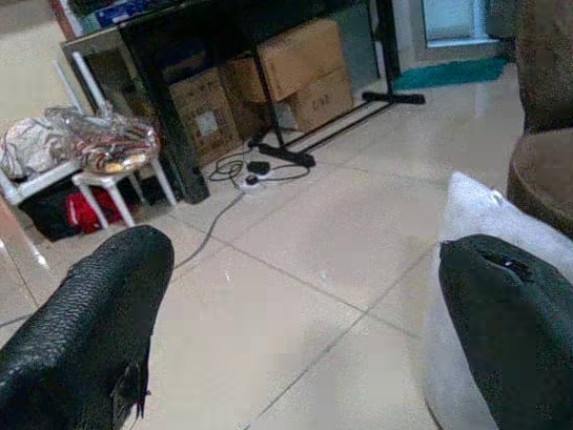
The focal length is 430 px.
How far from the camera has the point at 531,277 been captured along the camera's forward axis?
0.074 m

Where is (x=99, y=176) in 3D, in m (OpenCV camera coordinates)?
(-0.667, -0.139, 1.511)

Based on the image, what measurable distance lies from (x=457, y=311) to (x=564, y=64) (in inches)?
27.46

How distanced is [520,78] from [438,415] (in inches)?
21.27

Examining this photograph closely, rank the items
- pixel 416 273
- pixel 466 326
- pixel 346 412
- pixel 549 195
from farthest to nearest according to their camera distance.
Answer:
pixel 416 273, pixel 346 412, pixel 549 195, pixel 466 326

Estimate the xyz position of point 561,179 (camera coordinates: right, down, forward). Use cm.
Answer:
(36.5, -4.7, 58.1)

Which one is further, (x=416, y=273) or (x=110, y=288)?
(x=416, y=273)

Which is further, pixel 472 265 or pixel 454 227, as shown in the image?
pixel 454 227

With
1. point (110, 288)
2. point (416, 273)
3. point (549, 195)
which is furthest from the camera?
point (416, 273)

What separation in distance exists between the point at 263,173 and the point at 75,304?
157.5 centimetres

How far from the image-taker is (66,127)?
1445 millimetres

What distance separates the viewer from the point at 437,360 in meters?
0.627

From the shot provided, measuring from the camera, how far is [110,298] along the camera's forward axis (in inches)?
2.69

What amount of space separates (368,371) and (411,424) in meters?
0.131

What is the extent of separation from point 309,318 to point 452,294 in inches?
36.82

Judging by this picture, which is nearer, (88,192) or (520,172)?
(520,172)

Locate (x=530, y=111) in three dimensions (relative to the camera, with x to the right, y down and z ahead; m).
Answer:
(0.390, -0.165, 0.700)

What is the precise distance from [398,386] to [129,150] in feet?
3.762

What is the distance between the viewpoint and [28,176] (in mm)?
1655

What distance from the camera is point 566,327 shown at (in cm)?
6.6

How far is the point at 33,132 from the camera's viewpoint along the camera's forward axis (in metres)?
1.640

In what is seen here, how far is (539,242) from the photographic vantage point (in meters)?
0.489

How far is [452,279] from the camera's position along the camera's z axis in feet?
0.309
